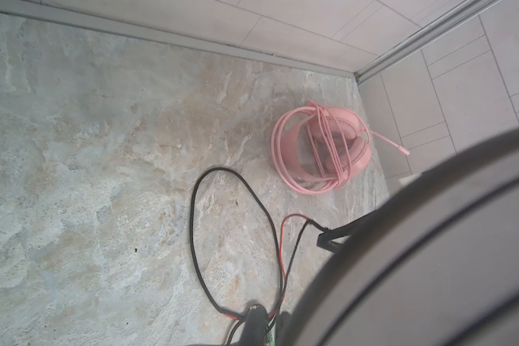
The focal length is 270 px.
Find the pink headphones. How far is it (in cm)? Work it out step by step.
Location: (334, 125)
Opposite edges: (313, 101), (351, 178)
Size in the image = sqrt((351 - 313)**2 + (178 - 101)**2) = 86 px
Actual size ~ 17.2 cm
Distance = focal length * actual size / size in the image = 270 * 17.2 / 86 = 54.0 cm
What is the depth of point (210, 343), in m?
0.375
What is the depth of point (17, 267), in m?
0.279
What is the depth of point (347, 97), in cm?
76.7
